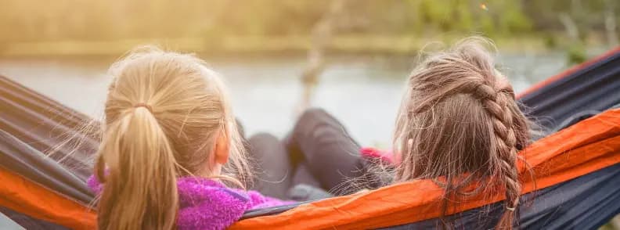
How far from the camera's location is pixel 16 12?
785 cm

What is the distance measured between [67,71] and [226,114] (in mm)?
8121

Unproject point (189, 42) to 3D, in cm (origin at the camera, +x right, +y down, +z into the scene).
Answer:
(-168, -101, 807)

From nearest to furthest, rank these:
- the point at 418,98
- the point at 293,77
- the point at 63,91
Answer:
the point at 418,98
the point at 63,91
the point at 293,77

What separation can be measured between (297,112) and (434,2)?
1.53 m

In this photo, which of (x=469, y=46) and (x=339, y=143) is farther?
(x=339, y=143)

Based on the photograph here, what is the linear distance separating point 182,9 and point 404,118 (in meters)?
6.74

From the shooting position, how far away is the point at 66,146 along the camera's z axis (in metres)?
1.31

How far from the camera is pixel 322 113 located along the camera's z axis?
6.42 feet

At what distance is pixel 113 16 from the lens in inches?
322

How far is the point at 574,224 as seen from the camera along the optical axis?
4.23ft

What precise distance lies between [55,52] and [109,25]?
1966 mm

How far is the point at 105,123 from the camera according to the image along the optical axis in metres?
1.14

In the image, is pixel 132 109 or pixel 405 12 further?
pixel 405 12

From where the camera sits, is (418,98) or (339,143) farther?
(339,143)

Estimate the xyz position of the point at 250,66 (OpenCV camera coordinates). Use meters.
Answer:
(-0.97, -0.79, 9.40)

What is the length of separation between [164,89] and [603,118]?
36.7 inches

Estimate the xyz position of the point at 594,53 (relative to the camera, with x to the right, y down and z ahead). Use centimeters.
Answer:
(199, -43, 406)

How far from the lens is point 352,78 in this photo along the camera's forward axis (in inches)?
324

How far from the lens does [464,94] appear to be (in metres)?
1.15

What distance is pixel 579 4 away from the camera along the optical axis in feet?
9.92

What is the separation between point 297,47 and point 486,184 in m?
9.35

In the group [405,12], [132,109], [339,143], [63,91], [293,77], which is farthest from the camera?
[293,77]
